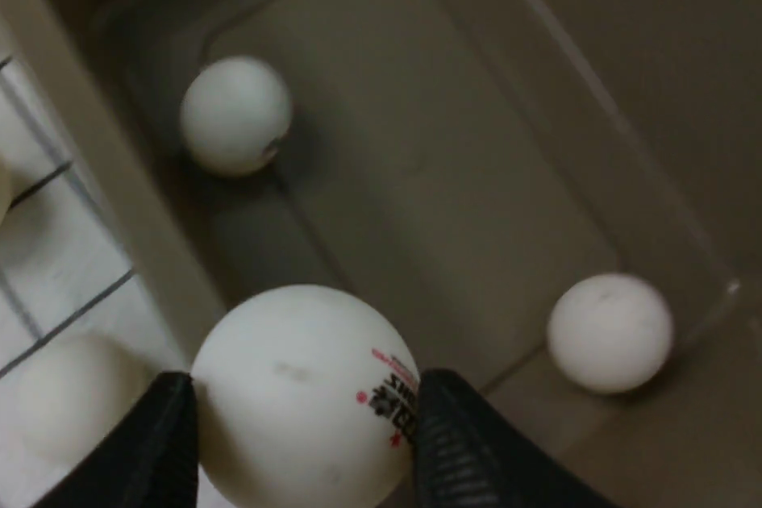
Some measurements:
the ball located at column 610, row 326 real width	4.2 centimetres
the ball located at column 610, row 326 depth from viewpoint	24.6 centimetres
